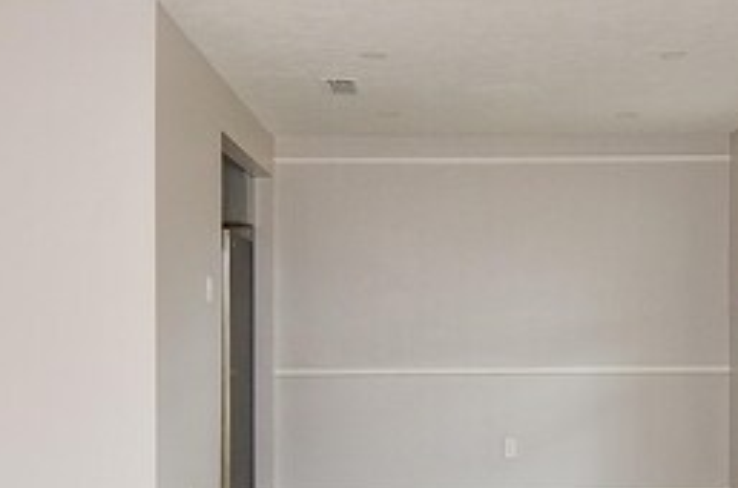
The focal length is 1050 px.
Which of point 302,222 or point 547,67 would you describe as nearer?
point 547,67

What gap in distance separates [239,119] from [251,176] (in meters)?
0.93

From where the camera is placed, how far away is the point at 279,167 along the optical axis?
737cm

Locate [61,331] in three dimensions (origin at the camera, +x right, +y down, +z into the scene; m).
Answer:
(-1.23, 0.36, 4.33)

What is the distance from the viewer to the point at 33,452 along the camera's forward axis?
4.29 meters

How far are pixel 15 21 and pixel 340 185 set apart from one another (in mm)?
3156

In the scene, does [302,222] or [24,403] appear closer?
[24,403]

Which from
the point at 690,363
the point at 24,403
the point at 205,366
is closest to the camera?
the point at 24,403

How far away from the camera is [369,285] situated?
7281 mm

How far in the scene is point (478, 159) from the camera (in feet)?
23.9

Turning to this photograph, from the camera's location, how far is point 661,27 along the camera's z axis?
4723 mm

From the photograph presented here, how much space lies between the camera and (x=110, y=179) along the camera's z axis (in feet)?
14.4

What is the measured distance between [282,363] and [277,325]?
26cm

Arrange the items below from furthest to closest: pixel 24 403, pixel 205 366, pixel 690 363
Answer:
1. pixel 690 363
2. pixel 205 366
3. pixel 24 403

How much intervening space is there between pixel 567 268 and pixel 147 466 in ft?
12.4

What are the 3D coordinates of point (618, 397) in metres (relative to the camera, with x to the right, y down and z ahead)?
(1.73, 1.06, 7.06)

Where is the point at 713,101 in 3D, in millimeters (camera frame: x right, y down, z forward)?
(2029, -829, 6137)

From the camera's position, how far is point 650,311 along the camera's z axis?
711cm

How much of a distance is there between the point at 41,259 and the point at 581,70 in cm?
284

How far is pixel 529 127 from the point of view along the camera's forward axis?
6967 millimetres

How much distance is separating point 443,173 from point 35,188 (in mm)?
3470

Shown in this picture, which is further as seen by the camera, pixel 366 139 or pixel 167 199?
pixel 366 139

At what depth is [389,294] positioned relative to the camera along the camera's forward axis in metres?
7.27
